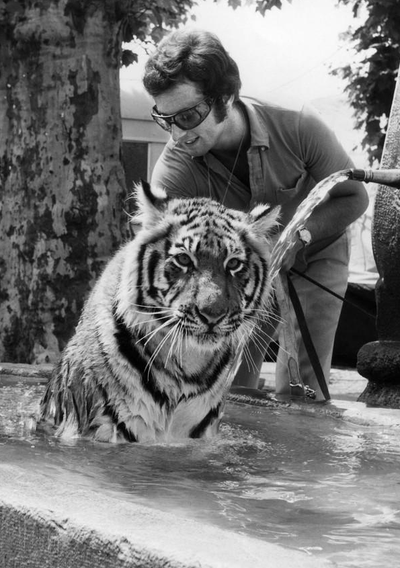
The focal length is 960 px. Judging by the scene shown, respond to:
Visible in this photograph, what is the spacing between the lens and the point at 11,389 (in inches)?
207

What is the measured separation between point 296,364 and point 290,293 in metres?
0.38

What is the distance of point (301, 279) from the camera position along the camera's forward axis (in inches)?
209

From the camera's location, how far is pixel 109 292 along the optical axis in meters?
4.18

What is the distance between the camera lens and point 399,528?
266 cm

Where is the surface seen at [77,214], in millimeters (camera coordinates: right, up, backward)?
(-1053, 602, -8241)

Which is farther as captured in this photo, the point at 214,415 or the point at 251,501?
the point at 214,415

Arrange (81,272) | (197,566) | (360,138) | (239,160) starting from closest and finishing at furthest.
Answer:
(197,566)
(239,160)
(81,272)
(360,138)

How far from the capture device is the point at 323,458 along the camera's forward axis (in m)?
3.73

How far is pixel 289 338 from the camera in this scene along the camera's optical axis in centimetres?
476

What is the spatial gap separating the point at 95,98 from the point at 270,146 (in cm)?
403

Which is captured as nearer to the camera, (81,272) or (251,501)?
(251,501)

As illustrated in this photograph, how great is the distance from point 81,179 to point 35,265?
2.76ft

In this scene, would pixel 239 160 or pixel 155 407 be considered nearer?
pixel 155 407

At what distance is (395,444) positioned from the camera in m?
3.94

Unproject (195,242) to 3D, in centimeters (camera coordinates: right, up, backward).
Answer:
(-2, 17, -392)

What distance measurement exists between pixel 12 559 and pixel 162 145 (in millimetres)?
9587

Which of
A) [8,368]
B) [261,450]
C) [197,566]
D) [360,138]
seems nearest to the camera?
[197,566]

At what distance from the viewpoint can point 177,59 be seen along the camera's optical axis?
4.35m

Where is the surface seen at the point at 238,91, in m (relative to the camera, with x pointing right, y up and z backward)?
(0.18, 0.92, -4.58)

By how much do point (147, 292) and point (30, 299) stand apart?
173 inches

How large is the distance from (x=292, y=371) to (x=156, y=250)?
1.22 metres

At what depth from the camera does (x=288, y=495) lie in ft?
10.2
